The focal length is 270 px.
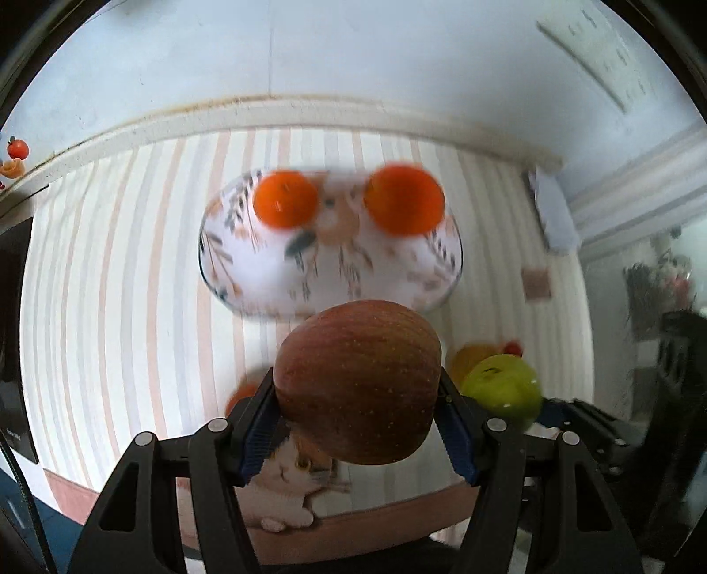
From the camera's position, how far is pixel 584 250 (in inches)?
18.26

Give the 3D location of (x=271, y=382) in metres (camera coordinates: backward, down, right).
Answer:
(-0.100, 0.033, -0.033)

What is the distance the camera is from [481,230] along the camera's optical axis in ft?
1.115

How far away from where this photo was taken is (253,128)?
11.24 inches

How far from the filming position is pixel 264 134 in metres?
0.288

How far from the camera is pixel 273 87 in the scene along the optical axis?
9.40 inches

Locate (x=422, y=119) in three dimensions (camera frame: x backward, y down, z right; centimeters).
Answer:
(-30.9, -25.1, 9.4)

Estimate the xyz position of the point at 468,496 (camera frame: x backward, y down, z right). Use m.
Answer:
(-0.272, 0.266, 0.153)

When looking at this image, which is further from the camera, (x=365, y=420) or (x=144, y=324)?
(x=144, y=324)

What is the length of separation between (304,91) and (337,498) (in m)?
0.473

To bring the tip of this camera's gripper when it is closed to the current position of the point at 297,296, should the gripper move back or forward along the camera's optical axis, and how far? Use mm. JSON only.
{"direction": "forward", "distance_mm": 125}

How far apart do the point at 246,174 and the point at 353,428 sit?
297 millimetres

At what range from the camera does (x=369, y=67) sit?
225 mm

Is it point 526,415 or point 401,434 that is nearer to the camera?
point 401,434

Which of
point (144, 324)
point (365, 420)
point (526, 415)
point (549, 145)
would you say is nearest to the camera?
point (365, 420)

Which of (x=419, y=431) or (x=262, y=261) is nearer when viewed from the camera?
(x=419, y=431)

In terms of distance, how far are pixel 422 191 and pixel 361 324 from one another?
0.628ft

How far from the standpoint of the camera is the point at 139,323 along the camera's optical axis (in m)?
0.221

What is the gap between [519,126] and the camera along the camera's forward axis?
31.2 cm

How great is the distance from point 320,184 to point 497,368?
244 millimetres

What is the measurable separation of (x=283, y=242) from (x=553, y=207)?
0.451 meters

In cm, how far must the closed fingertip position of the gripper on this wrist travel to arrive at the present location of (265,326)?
15.2

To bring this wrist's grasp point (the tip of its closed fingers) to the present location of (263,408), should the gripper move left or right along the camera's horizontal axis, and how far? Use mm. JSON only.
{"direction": "left", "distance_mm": 32}

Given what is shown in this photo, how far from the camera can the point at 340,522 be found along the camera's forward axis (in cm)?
23.2

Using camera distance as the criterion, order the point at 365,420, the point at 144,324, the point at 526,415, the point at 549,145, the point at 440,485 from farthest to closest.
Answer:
the point at 549,145 → the point at 440,485 → the point at 144,324 → the point at 526,415 → the point at 365,420

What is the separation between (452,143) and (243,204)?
1.065 ft

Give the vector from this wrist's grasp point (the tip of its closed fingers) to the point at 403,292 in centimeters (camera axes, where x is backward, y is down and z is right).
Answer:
(-15.0, -4.3, 5.1)
